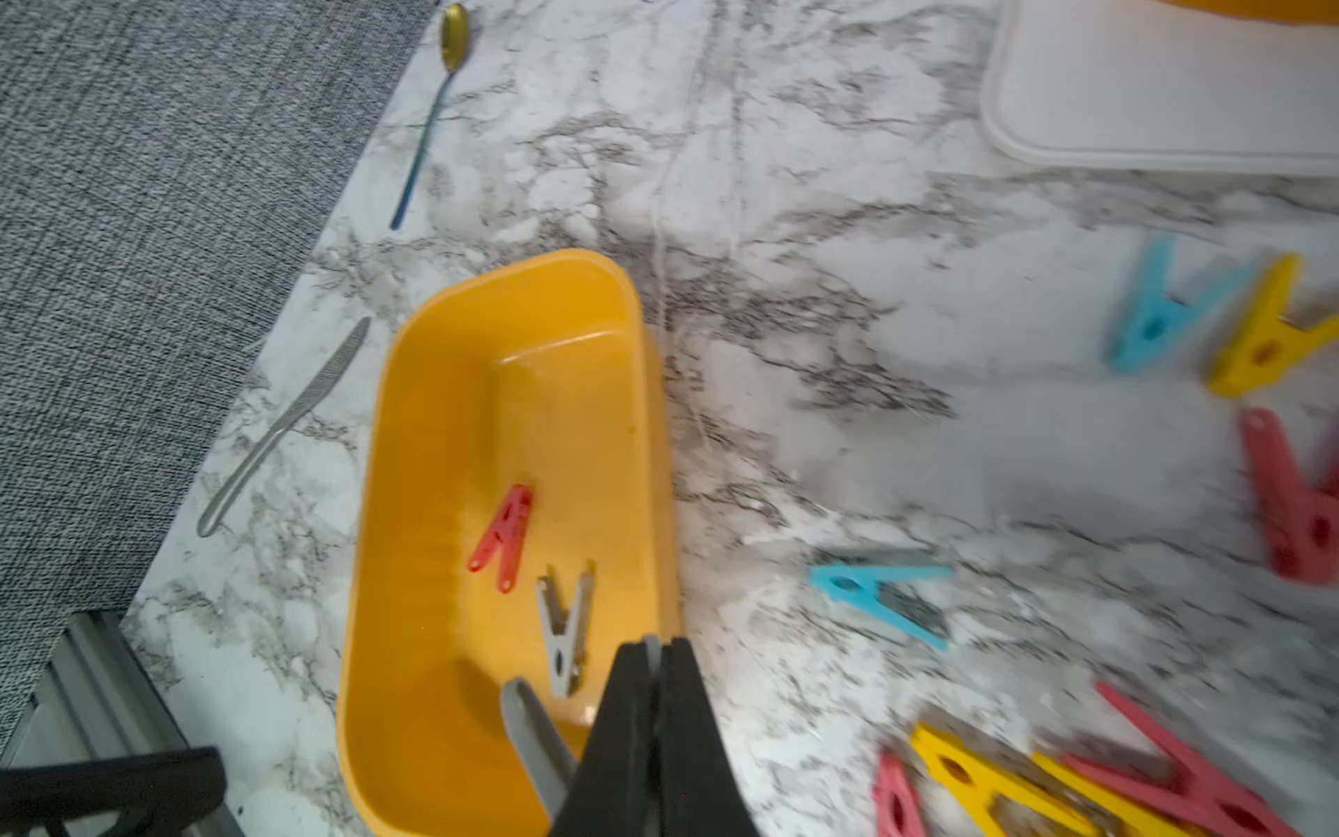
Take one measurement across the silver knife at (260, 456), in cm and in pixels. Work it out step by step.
Real size ≈ 22.4 cm
Edge pixels: (197, 533), (369, 326)
Apparent size = √((369 − 197)² + (533 − 326)²) = 269 px
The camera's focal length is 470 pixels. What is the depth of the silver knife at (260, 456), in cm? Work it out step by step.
Distance from the camera = focal length × real size ÷ apparent size = 470 × 22.4 ÷ 269 = 39.1 cm
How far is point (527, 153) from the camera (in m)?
0.38
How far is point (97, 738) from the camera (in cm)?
38.1
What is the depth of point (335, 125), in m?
0.53
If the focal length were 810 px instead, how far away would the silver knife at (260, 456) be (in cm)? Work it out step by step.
Distance from the camera = focal length × real size ÷ apparent size = 810 × 22.4 ÷ 269 = 67.4 cm
